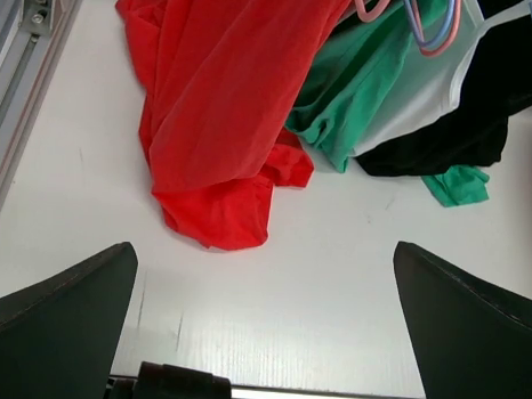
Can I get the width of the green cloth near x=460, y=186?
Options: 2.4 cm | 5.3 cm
5.3 cm

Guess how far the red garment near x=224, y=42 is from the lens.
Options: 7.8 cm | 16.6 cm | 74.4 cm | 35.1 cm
35.1 cm

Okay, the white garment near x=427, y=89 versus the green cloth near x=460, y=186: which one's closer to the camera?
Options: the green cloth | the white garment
the white garment

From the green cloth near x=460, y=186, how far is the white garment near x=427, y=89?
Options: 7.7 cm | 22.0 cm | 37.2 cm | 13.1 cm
22.0 cm

